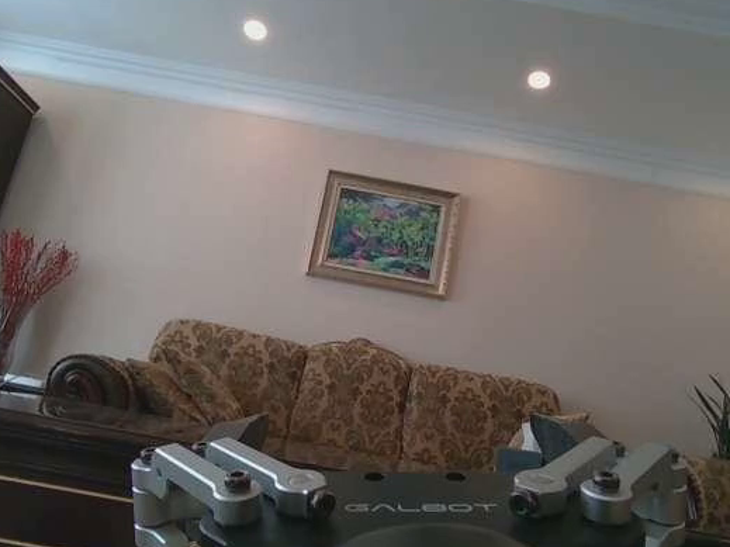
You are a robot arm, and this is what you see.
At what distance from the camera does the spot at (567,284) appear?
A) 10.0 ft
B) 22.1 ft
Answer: A)
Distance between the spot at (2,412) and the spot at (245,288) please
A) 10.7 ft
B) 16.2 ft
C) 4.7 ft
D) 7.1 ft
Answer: D)
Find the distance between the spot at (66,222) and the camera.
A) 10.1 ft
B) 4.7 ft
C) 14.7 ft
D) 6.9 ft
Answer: A)
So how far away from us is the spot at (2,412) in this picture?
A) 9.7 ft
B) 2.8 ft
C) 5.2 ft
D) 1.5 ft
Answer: B)
